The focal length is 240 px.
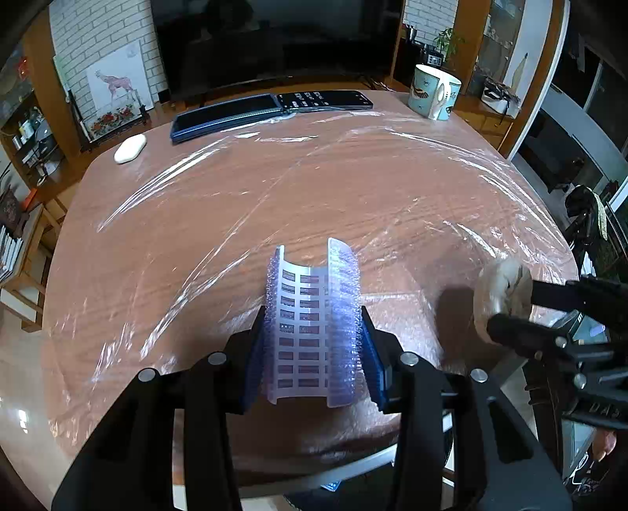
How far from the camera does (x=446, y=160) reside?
26.2 cm

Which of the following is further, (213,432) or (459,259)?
(459,259)

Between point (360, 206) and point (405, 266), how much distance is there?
68mm

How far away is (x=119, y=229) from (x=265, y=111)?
0.233m

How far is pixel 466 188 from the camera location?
236 millimetres

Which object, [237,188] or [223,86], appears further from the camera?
[223,86]

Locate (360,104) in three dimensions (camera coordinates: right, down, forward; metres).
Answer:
(0.074, -0.234, 0.312)

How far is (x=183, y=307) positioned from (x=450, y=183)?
0.966ft

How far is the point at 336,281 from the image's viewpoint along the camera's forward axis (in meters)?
0.099

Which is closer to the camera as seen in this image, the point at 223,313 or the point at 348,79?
the point at 223,313

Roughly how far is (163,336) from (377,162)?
0.264 metres

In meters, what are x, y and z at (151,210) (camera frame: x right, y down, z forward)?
(-0.165, -0.048, 0.206)

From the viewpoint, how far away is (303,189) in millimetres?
220

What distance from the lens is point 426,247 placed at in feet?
0.629

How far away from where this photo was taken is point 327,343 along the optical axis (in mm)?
91

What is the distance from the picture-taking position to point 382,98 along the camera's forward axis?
0.351 meters

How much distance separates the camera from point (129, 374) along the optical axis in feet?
0.415

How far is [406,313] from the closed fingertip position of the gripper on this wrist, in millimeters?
75

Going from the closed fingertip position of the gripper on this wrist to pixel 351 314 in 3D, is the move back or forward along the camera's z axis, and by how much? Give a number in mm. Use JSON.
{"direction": "back", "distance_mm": 33}

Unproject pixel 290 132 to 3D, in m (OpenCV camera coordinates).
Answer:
(-0.027, -0.154, 0.271)

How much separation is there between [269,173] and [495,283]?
21.5cm

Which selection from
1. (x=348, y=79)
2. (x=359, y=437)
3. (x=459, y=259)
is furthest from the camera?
(x=348, y=79)

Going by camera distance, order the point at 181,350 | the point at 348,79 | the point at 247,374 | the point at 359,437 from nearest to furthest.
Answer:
1. the point at 247,374
2. the point at 359,437
3. the point at 181,350
4. the point at 348,79

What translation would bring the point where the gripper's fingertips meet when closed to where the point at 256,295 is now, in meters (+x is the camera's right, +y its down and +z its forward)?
(-0.039, -0.007, 0.036)

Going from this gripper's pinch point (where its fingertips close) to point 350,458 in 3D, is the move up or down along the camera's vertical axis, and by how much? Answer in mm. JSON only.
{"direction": "down", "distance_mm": 90}

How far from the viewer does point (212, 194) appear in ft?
0.706

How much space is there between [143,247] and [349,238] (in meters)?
0.187
